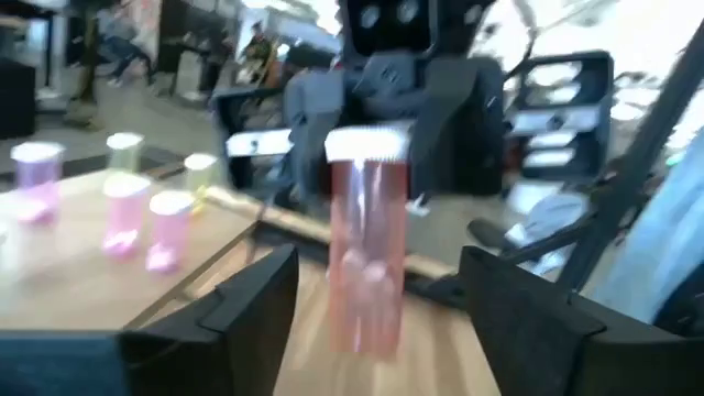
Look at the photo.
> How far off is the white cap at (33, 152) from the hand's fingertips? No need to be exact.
13 in.
